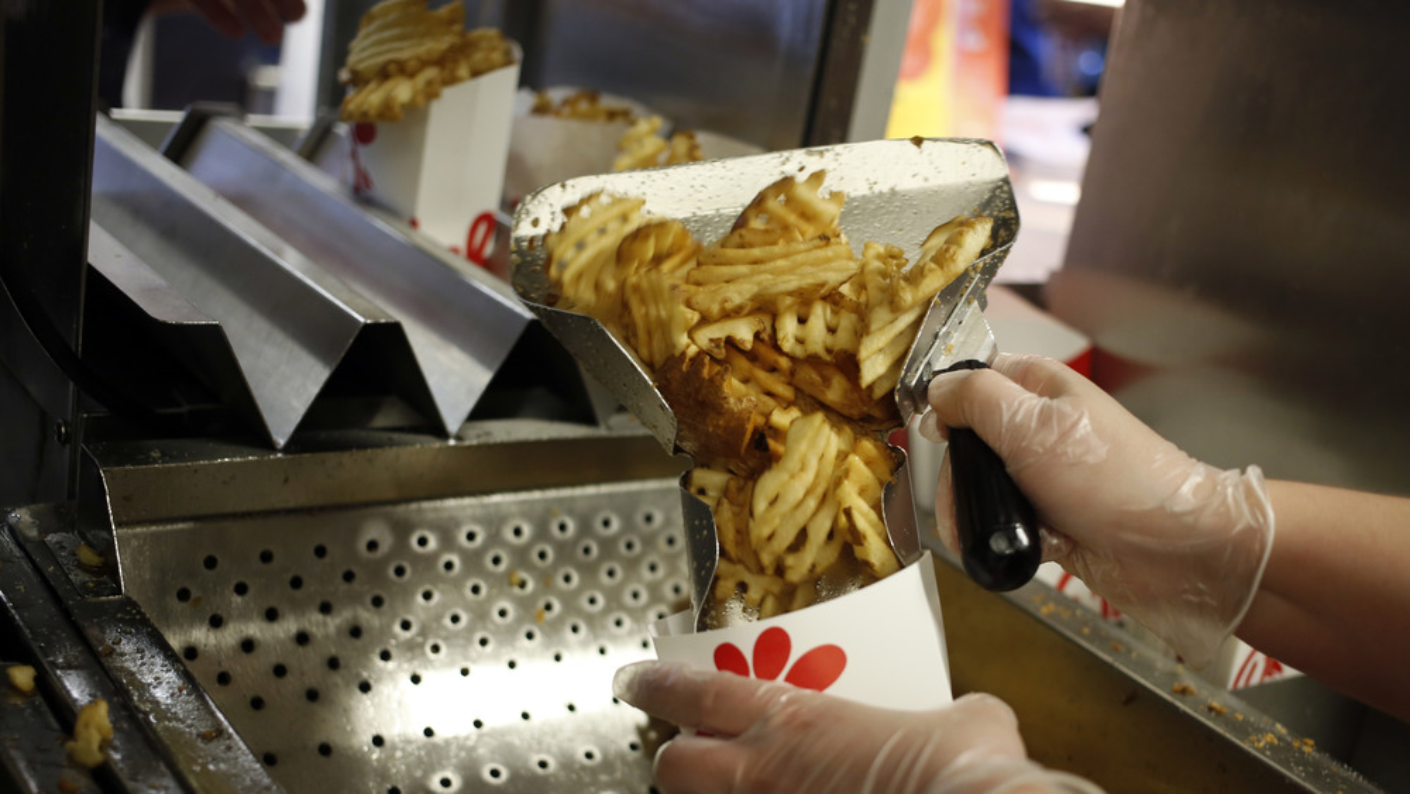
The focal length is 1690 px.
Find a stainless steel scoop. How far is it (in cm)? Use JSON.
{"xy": [714, 206], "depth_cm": 68.5}
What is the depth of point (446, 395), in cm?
79.6
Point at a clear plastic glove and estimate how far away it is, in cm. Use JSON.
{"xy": [1116, 498], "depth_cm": 61.7}
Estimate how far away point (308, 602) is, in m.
0.723
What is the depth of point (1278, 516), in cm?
62.5
